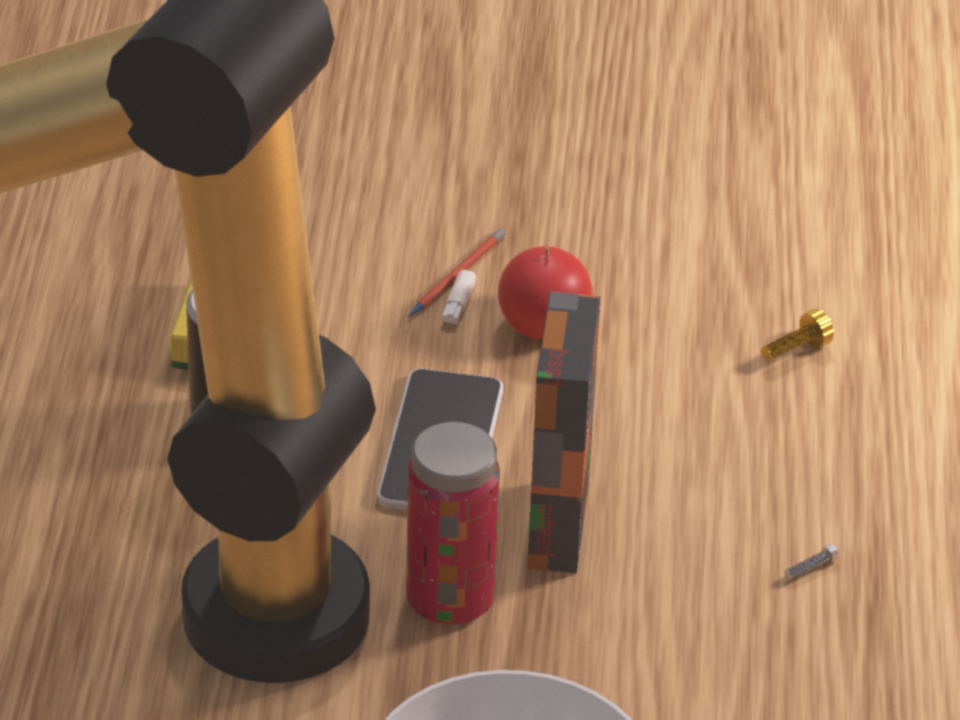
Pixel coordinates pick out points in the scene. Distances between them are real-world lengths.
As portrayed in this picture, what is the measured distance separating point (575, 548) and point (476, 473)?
0.145m

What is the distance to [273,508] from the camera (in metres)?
2.186

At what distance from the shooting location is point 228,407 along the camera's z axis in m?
2.171

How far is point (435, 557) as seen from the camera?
2.292 m

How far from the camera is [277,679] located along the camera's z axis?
228.5 cm

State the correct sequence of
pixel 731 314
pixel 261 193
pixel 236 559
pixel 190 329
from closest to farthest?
1. pixel 261 193
2. pixel 236 559
3. pixel 190 329
4. pixel 731 314

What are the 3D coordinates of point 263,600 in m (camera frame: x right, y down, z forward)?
(-0.146, 0.162, 2.274)

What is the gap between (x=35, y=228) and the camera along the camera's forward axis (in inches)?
104.56

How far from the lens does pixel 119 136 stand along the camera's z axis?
2041 mm

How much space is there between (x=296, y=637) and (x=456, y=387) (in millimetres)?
308

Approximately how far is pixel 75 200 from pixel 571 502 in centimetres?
56.5

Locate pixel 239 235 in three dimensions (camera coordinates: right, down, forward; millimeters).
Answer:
(-148, -77, 2079)

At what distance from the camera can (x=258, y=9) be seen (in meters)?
2.012

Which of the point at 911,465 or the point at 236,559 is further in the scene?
the point at 911,465

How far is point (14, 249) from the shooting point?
8.646 feet

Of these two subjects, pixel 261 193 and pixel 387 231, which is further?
pixel 387 231

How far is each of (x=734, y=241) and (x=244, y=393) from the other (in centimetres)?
62.8
